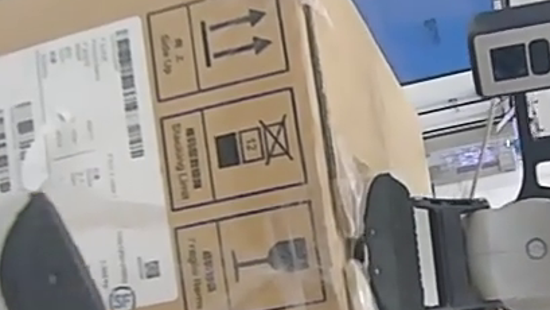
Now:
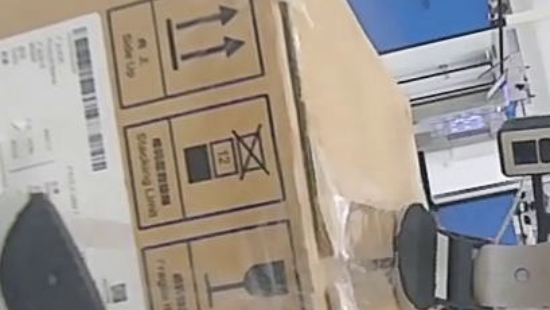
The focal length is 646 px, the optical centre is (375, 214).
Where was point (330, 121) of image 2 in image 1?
[347, 118]
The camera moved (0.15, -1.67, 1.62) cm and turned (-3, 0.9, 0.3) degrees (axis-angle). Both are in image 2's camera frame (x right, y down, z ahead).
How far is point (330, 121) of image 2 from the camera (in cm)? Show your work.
Match in image 1: (347, 118)
Lens distortion: small
Without the rotation = (347, 118) rotated by (3, -0.9, -0.3) degrees = (336, 83)
Shift in y = 83 − 121 = -38 px
Pixels from centre = 83 − 214 = -131 px
Depth = (focal length × move down − pixels from centre × move ahead) / shift = (646 × (-1.67) − (-131) × 1.62) / (-38) = (-1078.82 − (-212.22)) / (-38) = -866.6 / (-38) = 22.8 cm
